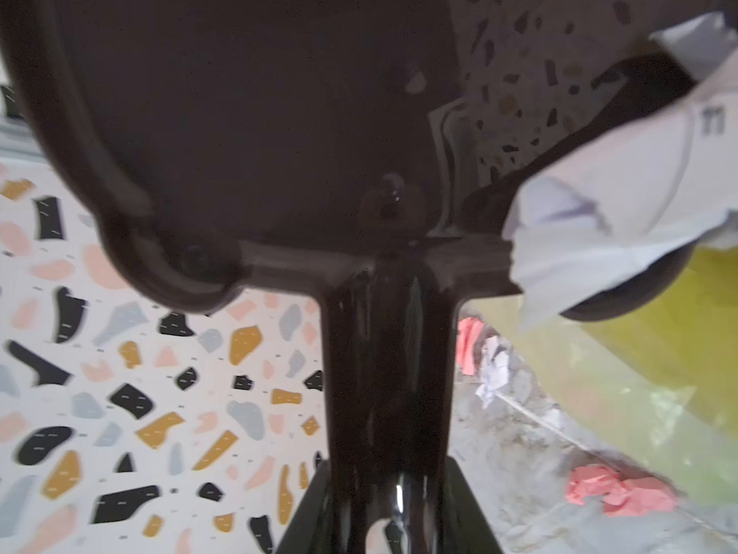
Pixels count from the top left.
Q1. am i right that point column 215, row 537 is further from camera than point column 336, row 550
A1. Yes

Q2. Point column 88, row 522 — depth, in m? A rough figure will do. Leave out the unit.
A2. 0.35

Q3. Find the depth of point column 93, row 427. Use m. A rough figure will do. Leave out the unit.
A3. 0.38

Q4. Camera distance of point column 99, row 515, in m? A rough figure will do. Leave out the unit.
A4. 0.35

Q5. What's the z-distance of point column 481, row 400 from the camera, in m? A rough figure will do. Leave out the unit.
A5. 0.39

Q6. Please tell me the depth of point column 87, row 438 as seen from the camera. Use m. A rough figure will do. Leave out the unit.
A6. 0.37

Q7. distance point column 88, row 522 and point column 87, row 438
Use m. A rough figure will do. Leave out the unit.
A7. 0.08

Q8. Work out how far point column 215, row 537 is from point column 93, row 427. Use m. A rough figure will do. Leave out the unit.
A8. 0.18

